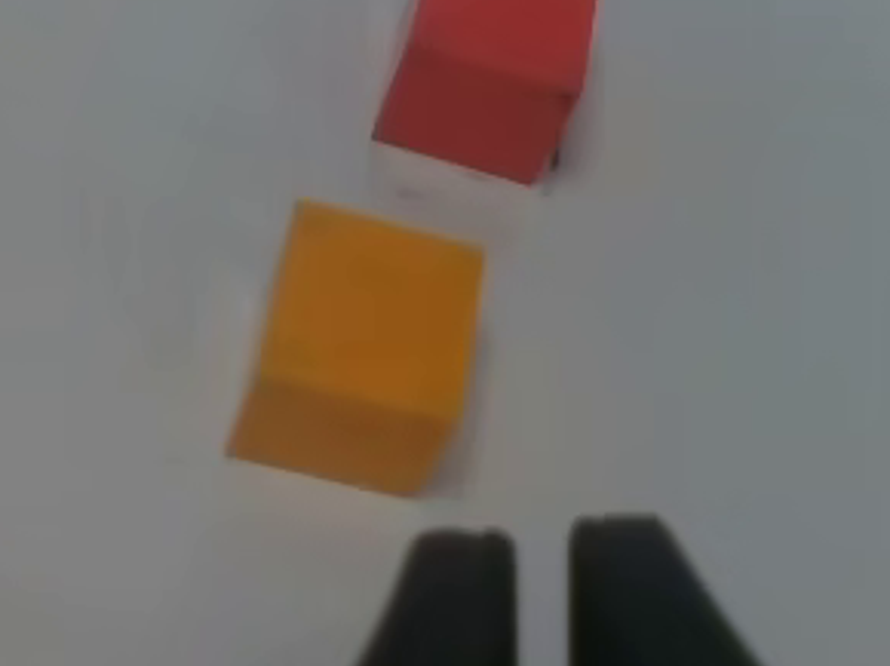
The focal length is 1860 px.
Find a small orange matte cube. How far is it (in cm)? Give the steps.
Position in the image: (372, 323)
Edges: (332, 477), (400, 228)
Size in pixels = √((400 - 332)² + (477 - 228)²) = 258 px
True size ≈ 5.2 cm
Distance = focal length × true size / size in pixels = 1860 × 5.2 / 258 = 37.5 cm
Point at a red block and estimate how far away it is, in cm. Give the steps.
Position in the image: (489, 84)
Edges: (409, 25), (585, 78)
Size in pixels = √((585 - 409)² + (78 - 25)²) = 184 px
True size ≈ 4.0 cm
Distance = focal length × true size / size in pixels = 1860 × 4.0 / 184 = 40.4 cm
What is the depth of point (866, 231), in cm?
45.5
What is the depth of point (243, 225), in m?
0.408
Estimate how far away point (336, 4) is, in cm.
45.1
